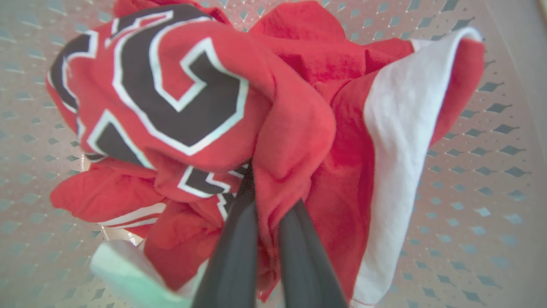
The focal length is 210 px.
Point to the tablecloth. Tablecloth not visible
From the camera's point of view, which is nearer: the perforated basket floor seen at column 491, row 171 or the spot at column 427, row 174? The perforated basket floor seen at column 491, row 171
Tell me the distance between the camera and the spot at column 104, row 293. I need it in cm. 14.0 cm
